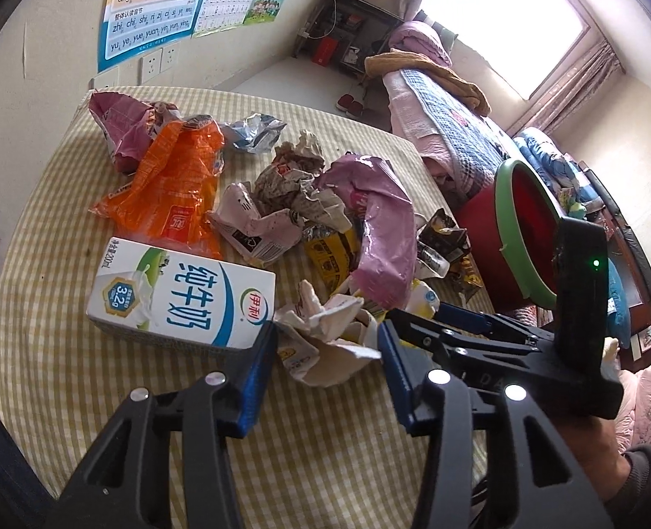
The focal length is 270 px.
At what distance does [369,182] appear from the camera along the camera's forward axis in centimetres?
21.3

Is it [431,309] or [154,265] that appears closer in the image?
[154,265]

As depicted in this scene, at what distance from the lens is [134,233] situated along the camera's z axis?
15.0 centimetres

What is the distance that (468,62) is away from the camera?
177.0cm

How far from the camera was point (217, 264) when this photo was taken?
147 mm

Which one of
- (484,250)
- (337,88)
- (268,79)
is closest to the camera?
(484,250)

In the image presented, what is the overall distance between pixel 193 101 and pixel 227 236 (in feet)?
0.743

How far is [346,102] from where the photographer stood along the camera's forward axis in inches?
55.48

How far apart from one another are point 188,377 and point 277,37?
6.106 feet

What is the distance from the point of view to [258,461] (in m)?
0.131

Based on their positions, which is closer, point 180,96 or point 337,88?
point 180,96

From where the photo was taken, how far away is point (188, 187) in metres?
0.167

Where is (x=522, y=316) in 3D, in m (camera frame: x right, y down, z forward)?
(0.378, 0.102, 0.403)

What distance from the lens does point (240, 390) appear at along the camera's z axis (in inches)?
2.89

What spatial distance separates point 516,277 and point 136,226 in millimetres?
396

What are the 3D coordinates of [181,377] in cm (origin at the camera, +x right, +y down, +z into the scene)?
(-9.1, 7.1, 13.9)

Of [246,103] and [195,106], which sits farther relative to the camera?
[246,103]

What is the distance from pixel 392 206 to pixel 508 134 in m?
3.166

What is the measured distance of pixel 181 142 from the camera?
0.161m

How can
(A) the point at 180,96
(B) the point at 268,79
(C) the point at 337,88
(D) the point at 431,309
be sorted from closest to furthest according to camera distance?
(D) the point at 431,309 < (A) the point at 180,96 < (B) the point at 268,79 < (C) the point at 337,88

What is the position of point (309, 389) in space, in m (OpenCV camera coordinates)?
(-0.011, 0.087, 0.172)

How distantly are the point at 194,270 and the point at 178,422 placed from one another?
0.308ft

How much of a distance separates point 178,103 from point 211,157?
0.600 feet
